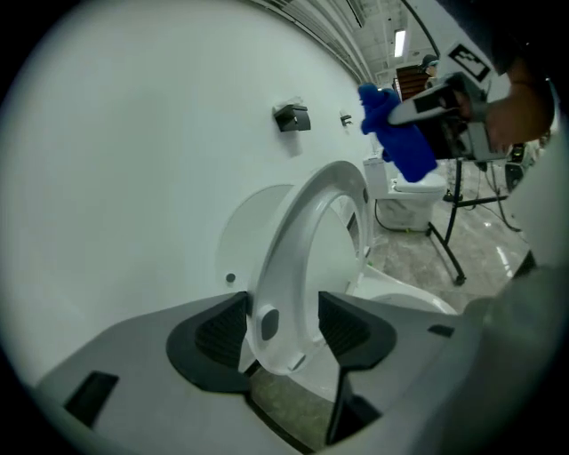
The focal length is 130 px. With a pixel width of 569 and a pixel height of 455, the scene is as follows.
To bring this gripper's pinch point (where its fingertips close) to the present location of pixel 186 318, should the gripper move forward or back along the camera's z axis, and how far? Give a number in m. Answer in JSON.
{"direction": "back", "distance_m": 0.065}

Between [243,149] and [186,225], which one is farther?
[243,149]

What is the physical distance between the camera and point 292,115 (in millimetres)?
526

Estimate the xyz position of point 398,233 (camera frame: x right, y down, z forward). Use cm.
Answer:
(105.4, 5.6, 103.1)

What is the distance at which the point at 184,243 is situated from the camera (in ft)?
1.151

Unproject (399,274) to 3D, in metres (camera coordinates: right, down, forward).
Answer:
(0.818, 0.337, 0.761)

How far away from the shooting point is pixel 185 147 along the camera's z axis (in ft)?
1.073

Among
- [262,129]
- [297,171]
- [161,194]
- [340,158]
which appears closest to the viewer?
[161,194]

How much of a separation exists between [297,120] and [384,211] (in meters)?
1.074

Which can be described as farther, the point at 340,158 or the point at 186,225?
the point at 340,158

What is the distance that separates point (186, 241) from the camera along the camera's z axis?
354mm

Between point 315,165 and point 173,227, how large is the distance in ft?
2.640

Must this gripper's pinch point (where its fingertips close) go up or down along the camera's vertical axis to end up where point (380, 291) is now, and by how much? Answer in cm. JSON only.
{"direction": "down", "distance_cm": 14.7}

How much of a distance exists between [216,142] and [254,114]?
0.816 feet

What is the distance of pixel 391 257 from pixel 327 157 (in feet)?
3.051

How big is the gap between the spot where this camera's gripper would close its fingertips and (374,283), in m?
0.401

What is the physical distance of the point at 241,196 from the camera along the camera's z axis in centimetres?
47.7

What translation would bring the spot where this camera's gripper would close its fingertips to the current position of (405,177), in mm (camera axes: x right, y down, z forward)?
(149, -119, 25)

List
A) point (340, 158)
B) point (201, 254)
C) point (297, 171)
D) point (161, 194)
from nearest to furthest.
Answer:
point (161, 194) < point (201, 254) < point (297, 171) < point (340, 158)

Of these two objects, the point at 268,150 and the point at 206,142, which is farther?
the point at 268,150

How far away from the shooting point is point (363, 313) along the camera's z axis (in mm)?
53

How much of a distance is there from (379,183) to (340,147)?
0.502 meters

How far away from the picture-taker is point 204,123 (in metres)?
0.354

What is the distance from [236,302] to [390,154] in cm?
22.0

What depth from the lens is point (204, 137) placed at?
362 mm

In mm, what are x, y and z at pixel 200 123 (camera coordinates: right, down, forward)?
(-289, -353, 345)

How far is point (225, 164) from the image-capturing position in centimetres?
42.6
